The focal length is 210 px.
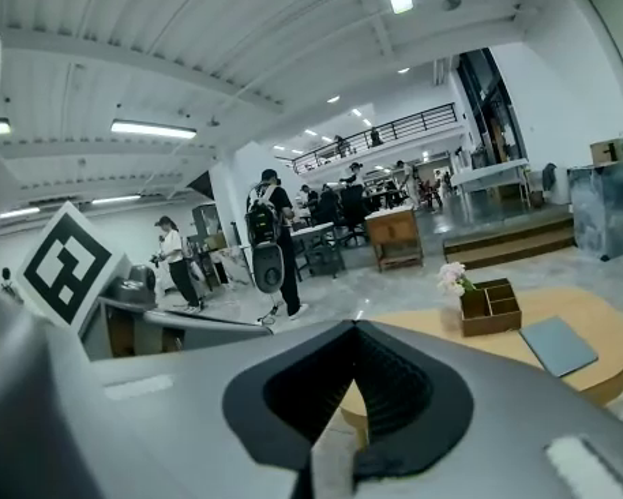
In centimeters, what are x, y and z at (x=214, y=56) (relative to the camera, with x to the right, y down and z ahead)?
(-110.2, -188.2, 154.2)

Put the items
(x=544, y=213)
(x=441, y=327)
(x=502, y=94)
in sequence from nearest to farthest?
1. (x=441, y=327)
2. (x=544, y=213)
3. (x=502, y=94)

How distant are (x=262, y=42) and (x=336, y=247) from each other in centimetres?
274.6

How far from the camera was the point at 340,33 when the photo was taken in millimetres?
1353

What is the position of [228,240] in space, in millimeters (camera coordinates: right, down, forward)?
(-1877, -173, 4653)

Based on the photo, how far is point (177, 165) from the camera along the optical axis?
4149mm

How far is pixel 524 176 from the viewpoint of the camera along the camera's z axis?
1.901 m

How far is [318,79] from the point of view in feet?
7.597

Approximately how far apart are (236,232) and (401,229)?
3.506 metres

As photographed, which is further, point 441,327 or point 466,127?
point 466,127

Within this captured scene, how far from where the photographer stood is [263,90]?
238.7 centimetres

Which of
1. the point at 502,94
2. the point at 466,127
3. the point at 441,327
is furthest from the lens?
the point at 466,127

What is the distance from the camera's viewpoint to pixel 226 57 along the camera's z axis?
1.610 m

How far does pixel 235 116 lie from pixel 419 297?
11.530 ft

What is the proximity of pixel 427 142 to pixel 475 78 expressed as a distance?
7.421 feet

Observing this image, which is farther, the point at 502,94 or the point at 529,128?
the point at 502,94

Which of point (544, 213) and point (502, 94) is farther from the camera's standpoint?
point (502, 94)

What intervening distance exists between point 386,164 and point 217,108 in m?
3.849

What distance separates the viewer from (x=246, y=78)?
2019mm

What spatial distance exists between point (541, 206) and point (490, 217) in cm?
74.1

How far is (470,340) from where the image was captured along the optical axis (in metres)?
0.506

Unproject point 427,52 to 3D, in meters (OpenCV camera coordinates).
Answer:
(1.294, -2.384, 1.557)

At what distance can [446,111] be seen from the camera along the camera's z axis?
353.1 cm
